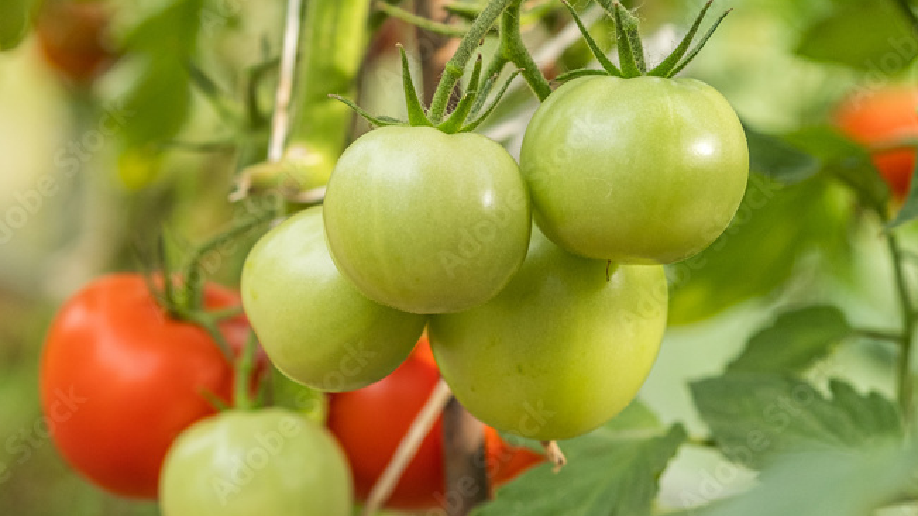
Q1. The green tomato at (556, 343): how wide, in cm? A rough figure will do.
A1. Approximately 6 cm.

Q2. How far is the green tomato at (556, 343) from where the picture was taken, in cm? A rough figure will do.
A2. Approximately 43 cm.

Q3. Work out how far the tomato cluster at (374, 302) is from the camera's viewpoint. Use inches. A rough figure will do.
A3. Approximately 17 in.

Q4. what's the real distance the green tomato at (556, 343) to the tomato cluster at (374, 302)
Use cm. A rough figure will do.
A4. Approximately 5 cm.

